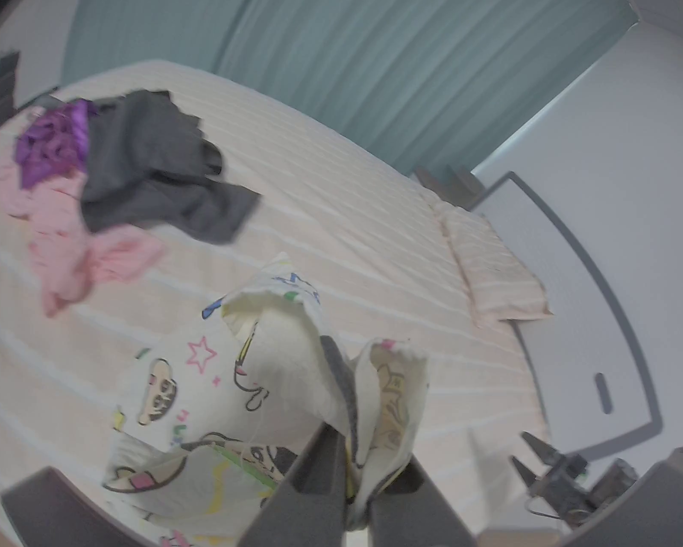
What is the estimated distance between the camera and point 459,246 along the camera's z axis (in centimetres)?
80.9

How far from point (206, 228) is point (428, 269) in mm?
559

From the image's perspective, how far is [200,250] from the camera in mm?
287

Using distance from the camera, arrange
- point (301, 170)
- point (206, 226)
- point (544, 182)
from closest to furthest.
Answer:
point (206, 226), point (301, 170), point (544, 182)

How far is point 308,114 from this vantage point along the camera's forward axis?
1.195 meters

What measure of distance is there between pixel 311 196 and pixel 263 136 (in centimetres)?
28.8

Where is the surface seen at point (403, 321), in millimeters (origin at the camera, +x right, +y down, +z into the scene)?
(126, 96, 429)

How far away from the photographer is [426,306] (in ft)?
1.656

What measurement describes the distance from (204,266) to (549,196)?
1411mm

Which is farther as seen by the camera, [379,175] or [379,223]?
[379,175]

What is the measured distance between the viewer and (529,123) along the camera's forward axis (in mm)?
1031

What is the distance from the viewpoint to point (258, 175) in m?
0.455

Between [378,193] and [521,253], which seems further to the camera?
[521,253]

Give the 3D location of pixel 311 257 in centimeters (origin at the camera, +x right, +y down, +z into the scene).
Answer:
(-5.4, -2.9, 39.7)

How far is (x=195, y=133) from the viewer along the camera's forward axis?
0.307 metres

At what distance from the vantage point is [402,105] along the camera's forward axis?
1.135 metres

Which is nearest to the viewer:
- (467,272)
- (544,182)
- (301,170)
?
(301,170)

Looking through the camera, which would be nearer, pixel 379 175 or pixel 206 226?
pixel 206 226

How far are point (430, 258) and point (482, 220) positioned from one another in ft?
2.253

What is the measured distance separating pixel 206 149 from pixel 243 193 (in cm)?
9.5

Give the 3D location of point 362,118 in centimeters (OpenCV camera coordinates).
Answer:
(11.7, -95.1, 120.8)

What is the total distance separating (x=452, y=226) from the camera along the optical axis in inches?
35.02

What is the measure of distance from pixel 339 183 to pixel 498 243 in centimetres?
83.4
